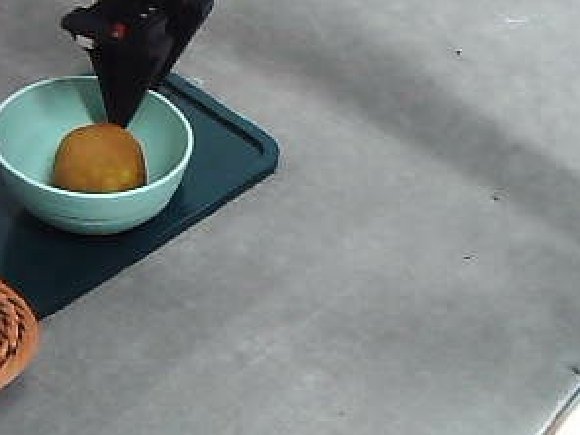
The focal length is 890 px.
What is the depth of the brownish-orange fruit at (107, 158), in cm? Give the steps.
Physical span ≈ 5.3 cm
Opposite edges: (55, 158), (144, 158)
Apparent span = 144 - 55 = 89 px
Depth = focal length * physical span / apparent span = 890 * 5.3 / 89 = 53.0 cm
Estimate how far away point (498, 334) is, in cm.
55.8
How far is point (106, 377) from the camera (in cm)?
48.9
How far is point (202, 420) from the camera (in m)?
0.479
